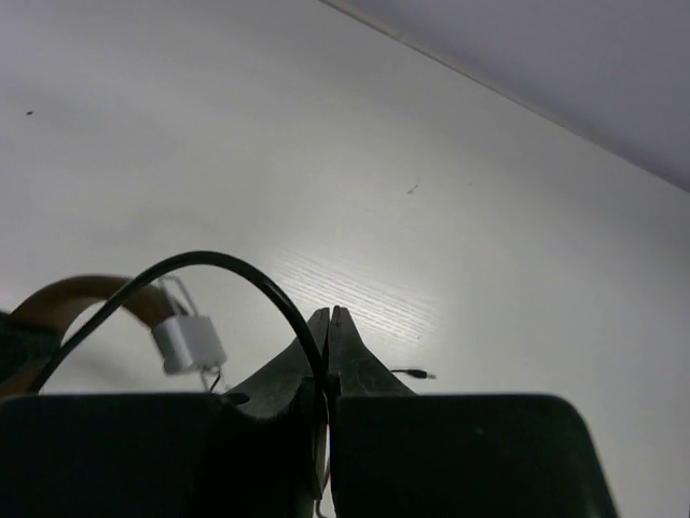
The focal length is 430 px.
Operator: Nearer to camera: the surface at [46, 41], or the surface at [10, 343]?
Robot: The surface at [10, 343].
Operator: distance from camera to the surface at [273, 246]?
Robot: About 43.8 centimeters.
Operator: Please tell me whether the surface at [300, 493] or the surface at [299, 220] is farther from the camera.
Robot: The surface at [299, 220].
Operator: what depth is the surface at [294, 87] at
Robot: About 48.6 centimeters.
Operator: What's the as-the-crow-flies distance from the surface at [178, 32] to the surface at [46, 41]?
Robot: About 12.6 centimeters.
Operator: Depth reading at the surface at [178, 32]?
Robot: About 46.3 centimeters.
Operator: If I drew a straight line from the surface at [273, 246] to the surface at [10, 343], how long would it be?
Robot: About 24.6 centimeters.
